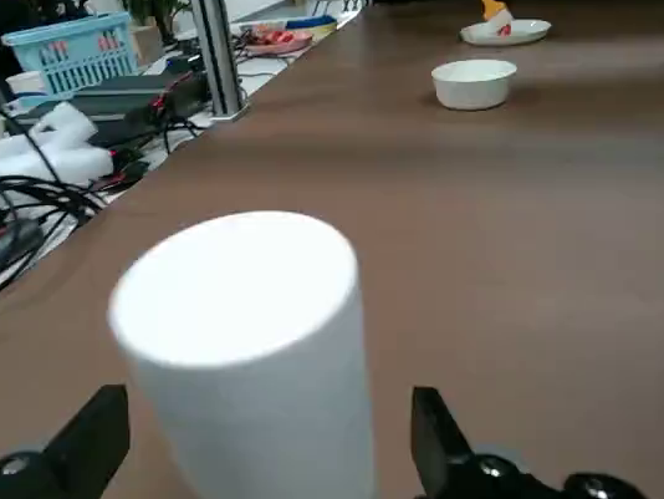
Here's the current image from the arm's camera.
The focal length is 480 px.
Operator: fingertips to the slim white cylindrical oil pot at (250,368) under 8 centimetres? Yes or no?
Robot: yes
